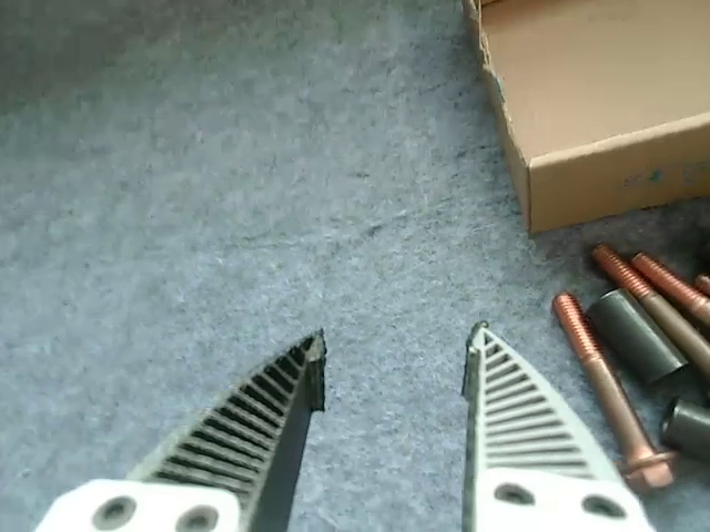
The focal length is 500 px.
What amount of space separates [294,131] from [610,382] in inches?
8.33

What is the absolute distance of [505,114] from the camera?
19.0 centimetres

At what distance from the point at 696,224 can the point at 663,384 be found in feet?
0.221

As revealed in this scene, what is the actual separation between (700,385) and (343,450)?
138 mm

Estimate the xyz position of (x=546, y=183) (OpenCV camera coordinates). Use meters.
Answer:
(0.071, -0.030, 0.186)

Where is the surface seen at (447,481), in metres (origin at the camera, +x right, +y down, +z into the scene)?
(0.036, 0.084, 0.195)

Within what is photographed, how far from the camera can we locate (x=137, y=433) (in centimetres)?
25.1

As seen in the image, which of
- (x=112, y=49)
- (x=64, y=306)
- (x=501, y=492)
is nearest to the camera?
(x=501, y=492)

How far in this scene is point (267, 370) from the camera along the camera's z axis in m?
0.112

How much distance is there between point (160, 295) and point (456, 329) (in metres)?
0.167

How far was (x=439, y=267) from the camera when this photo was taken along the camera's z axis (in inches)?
9.13

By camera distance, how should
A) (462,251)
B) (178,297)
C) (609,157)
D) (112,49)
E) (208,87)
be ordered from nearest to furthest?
(609,157) → (462,251) → (178,297) → (208,87) → (112,49)

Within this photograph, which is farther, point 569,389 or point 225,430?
point 569,389

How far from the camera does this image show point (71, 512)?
0.231ft

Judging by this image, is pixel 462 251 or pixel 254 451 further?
pixel 462 251

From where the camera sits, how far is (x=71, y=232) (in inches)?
12.89

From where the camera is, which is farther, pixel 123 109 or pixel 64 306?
pixel 123 109

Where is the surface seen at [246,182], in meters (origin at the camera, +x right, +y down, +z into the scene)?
(-0.063, -0.049, 0.293)

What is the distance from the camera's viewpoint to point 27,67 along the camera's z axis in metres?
0.428

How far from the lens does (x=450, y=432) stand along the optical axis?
0.662ft

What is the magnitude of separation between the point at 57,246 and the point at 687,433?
0.349 m

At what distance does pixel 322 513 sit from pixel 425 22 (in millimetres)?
268

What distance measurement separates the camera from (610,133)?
9.01 inches
